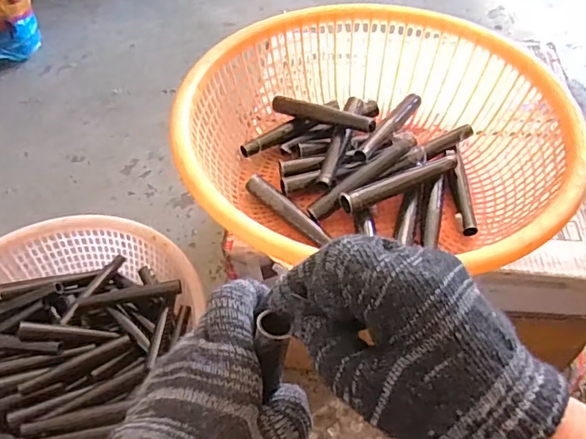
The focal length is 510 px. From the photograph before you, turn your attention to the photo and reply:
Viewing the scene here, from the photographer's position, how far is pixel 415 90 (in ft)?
2.23

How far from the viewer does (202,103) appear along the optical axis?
1.839 ft

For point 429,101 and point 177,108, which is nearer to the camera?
point 177,108

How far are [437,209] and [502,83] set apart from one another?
17.5 cm

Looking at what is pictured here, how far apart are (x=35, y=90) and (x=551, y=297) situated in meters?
1.14

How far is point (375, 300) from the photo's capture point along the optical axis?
0.21m

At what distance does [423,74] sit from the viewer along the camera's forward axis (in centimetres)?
66.7

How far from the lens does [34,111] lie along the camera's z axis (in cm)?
114.4

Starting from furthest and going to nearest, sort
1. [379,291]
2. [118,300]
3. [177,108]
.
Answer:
[118,300] > [177,108] > [379,291]

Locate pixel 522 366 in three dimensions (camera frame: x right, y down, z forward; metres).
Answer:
(0.093, 0.060, 0.208)

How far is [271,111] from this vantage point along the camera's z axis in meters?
0.67

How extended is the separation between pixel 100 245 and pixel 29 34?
2.318 ft

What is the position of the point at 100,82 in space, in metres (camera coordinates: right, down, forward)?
(-0.455, -0.325, 1.210)

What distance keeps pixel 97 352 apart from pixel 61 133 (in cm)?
58.4

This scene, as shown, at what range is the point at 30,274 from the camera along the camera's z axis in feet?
2.69

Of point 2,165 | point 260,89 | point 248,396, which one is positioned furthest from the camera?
point 2,165

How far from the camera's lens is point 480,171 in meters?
0.62

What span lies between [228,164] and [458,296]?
1.428ft

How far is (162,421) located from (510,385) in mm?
153

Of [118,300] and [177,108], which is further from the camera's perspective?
[118,300]

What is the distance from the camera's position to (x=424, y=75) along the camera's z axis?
666 mm

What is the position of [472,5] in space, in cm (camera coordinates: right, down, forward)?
(48.1, -57.4, 137.6)
